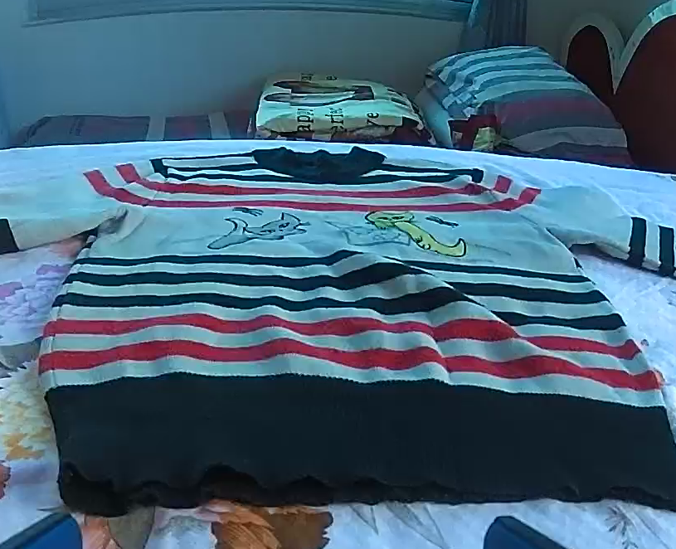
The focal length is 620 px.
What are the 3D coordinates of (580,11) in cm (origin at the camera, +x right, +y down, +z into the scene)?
(94.8, -105.4, 212.8)

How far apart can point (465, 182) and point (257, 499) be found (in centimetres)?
49.6

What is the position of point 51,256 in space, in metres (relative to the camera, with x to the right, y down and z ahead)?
(-0.239, -0.021, 0.480)

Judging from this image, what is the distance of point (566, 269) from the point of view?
0.531m

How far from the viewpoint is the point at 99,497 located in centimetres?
25.5

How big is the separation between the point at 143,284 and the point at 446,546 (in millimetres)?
291

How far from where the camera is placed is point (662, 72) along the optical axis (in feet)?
5.569

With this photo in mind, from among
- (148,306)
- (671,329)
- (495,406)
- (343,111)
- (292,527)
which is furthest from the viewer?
(343,111)

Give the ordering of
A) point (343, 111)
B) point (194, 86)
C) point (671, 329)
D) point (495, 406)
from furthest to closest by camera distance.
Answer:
point (194, 86), point (343, 111), point (671, 329), point (495, 406)

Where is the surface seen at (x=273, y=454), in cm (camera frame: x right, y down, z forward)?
(-3.1, 8.7, 29.0)

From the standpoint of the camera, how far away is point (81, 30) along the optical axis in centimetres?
190.1

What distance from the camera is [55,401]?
31.3cm

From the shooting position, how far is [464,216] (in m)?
0.615

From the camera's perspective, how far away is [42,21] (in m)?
1.855

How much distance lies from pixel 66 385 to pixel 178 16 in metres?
1.940

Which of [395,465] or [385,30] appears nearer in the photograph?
[395,465]

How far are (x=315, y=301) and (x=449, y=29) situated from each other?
6.586ft

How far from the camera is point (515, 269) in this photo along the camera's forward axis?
1.715 ft

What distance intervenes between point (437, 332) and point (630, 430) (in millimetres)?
147

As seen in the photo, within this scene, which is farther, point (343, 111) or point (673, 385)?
point (343, 111)

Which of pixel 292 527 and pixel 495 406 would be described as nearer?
pixel 292 527

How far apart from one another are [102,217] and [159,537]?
0.357 metres

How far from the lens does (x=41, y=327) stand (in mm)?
388
